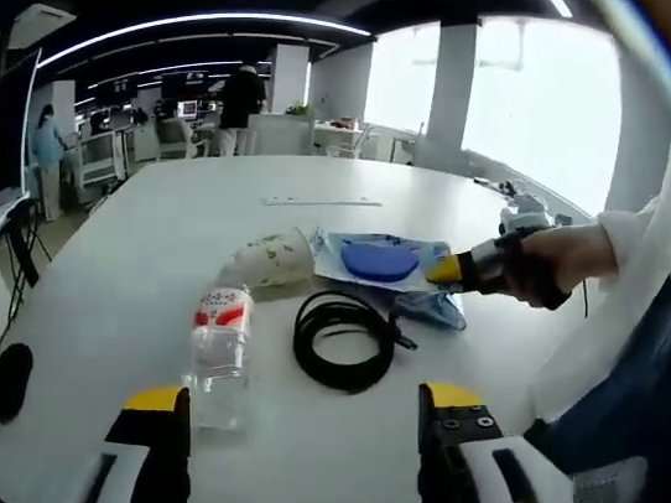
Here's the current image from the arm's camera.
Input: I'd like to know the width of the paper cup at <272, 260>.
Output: 5.9cm
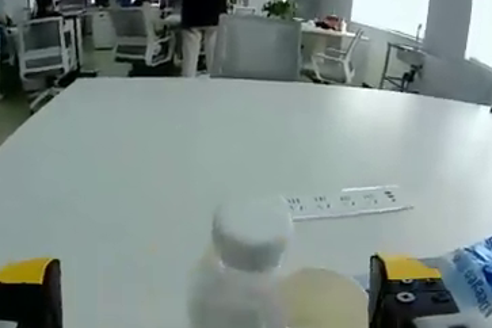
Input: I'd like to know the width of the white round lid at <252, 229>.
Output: 3.0cm
